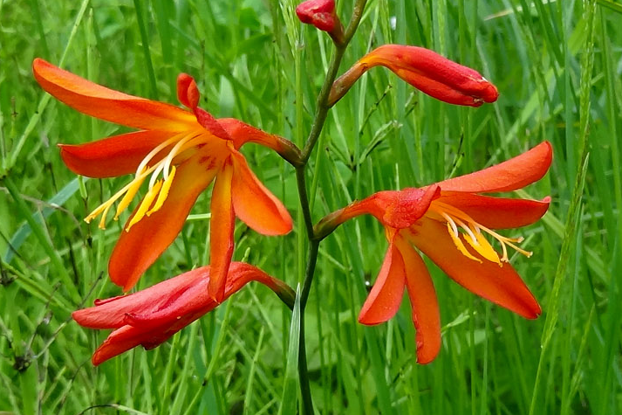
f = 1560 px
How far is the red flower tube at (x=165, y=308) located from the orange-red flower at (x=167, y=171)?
3.0 cm
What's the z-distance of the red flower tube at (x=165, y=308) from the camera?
33.2 cm
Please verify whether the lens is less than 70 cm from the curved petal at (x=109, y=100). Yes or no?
Yes
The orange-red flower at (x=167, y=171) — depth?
33.7 cm
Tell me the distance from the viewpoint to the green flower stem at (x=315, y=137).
32.7 cm
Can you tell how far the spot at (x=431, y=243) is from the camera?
35.7 cm
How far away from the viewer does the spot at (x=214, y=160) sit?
35.1 cm
